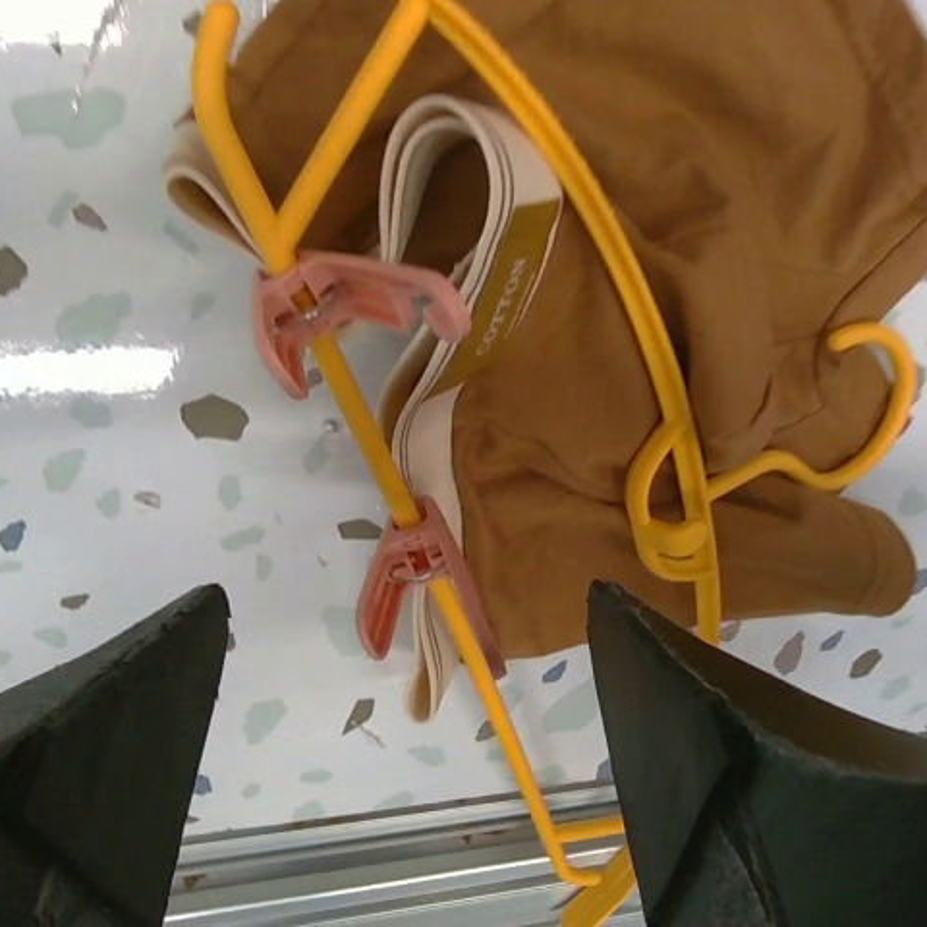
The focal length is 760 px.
### How far is the pink clip at (350, 288) laterally from where the fingertips are, in inches?
Approximately 0.5 inches to the left.

### How far should the end effector advance along its axis to be level with the pink clip at (350, 288), in inches?
2.2 inches along the approach axis.

